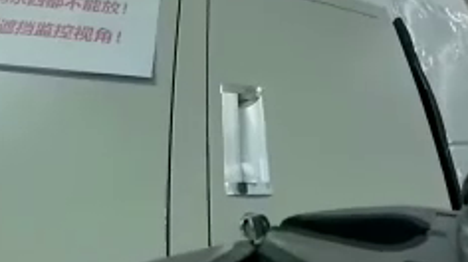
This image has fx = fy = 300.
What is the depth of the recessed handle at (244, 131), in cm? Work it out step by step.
Actual span: about 10.5 cm
Edges: (243, 85), (247, 194)
Span in the image = sqrt((247 - 243)^2 + (194 - 85)^2) = 109 px
Depth = focal length * actual span / span in the image = 300 * 10.5 / 109 = 28.9 cm
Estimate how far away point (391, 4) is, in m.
0.543
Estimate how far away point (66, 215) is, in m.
0.194
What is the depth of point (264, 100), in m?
0.299
